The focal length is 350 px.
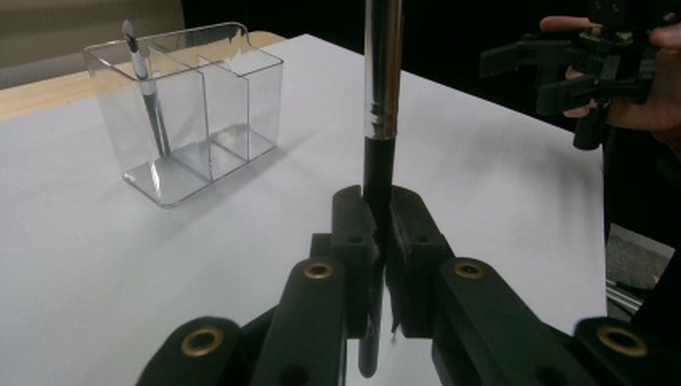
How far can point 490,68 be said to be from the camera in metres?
0.350

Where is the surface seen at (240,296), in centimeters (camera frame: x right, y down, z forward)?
(-6.3, 6.4, 21.7)

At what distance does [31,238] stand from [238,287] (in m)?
0.136

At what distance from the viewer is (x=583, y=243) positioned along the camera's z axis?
0.312 metres

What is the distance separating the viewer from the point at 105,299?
200 millimetres

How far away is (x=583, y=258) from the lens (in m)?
0.297

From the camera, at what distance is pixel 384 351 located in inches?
8.10

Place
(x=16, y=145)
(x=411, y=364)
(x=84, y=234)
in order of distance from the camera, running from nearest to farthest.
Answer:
(x=411, y=364), (x=84, y=234), (x=16, y=145)

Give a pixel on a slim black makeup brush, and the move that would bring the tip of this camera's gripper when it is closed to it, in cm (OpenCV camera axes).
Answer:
(381,121), offset (0.0, -2.4, -3.3)

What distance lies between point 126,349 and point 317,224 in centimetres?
14.5

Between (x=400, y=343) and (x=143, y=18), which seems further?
(x=143, y=18)

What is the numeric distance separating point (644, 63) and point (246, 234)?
330 millimetres

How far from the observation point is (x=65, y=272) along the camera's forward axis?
208 millimetres

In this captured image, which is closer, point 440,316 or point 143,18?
point 440,316

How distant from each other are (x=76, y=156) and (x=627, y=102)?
0.483 meters

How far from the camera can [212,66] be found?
0.229 meters

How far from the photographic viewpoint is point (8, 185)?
0.820 feet

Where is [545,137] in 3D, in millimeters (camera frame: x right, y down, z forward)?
(272, -74, 461)
